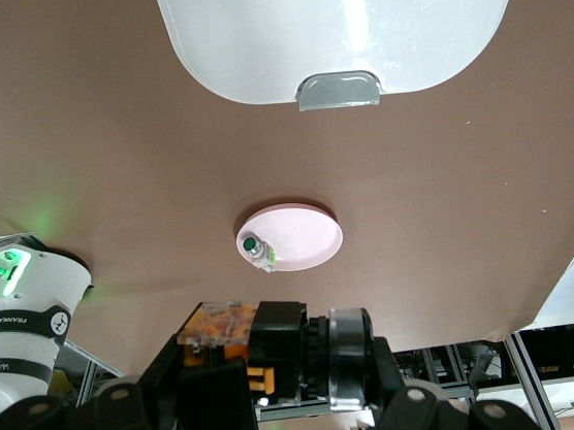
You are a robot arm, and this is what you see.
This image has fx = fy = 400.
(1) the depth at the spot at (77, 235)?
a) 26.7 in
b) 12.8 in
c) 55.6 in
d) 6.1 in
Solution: a)
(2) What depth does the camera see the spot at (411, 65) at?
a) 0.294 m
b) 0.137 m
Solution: a)
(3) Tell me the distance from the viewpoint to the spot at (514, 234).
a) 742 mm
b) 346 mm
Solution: a)
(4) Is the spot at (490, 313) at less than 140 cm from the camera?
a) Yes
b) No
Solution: a)
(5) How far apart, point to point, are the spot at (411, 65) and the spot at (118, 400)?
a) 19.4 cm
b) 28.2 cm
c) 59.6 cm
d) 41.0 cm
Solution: b)
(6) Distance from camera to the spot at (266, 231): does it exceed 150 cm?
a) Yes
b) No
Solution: b)
